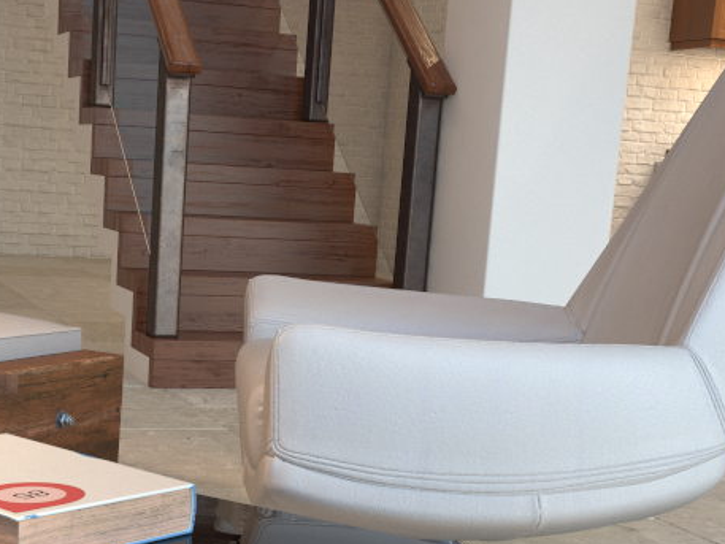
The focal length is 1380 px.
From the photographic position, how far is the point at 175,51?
4439 millimetres

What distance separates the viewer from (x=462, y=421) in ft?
6.37

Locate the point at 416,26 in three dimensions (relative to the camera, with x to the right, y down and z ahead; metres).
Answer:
(0.18, -0.85, 5.01)

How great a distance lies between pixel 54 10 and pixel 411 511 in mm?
4658

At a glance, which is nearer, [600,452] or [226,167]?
[600,452]

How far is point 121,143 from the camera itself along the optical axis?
5.15m

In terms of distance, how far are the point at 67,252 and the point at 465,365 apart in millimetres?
8220

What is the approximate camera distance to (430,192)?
4.89m

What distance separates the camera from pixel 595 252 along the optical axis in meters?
4.70

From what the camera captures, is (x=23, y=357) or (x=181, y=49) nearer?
(x=23, y=357)

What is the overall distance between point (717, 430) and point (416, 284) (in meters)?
2.78

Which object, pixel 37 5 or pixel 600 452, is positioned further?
pixel 37 5

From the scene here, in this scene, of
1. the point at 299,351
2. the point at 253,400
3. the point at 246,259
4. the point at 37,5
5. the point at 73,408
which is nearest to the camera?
the point at 299,351

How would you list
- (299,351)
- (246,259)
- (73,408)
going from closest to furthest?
(299,351)
(73,408)
(246,259)

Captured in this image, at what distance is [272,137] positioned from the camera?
564cm

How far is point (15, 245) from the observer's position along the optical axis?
9.69 meters

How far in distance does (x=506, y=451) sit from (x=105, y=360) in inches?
39.5

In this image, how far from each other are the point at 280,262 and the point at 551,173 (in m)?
1.10

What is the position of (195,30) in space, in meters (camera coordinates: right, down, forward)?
(-0.71, -1.01, 5.99)

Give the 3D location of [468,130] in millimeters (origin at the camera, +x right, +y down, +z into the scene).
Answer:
(343, -456, 4704)

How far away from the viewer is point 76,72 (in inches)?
223

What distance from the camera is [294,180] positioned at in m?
5.43

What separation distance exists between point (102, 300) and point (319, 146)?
191cm
